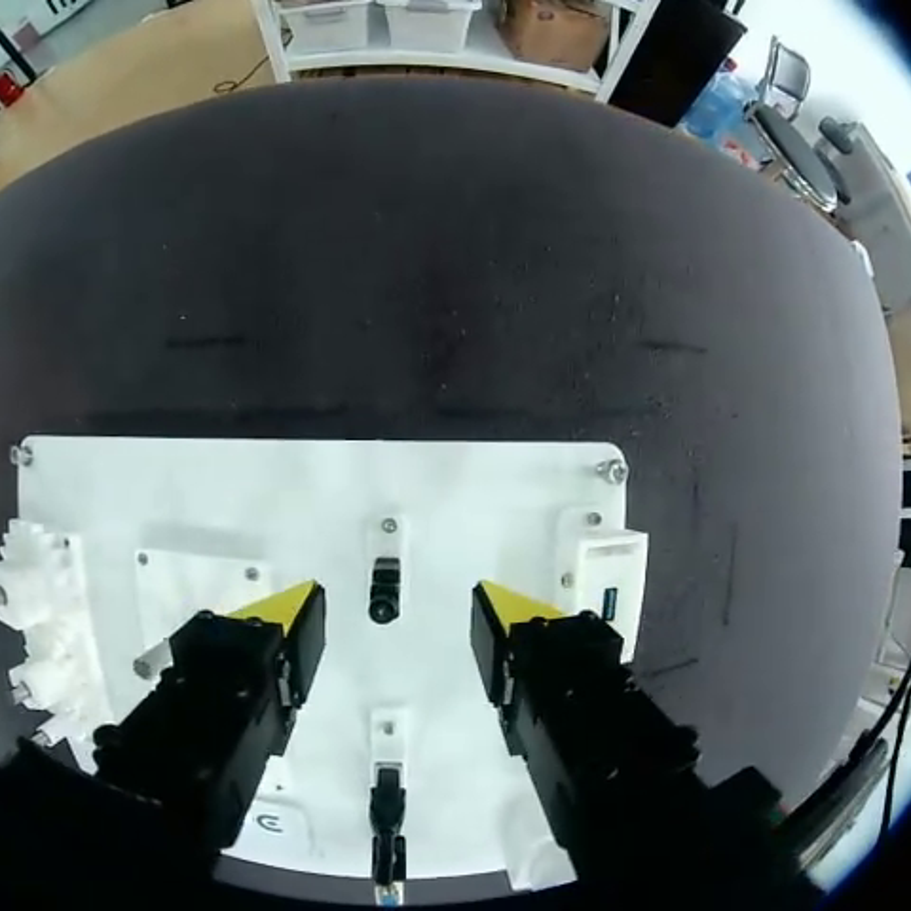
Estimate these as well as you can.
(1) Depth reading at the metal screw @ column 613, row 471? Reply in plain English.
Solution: 14.0 centimeters from the camera.
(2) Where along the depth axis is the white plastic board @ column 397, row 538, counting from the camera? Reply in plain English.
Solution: Roughly 13.8 centimeters.
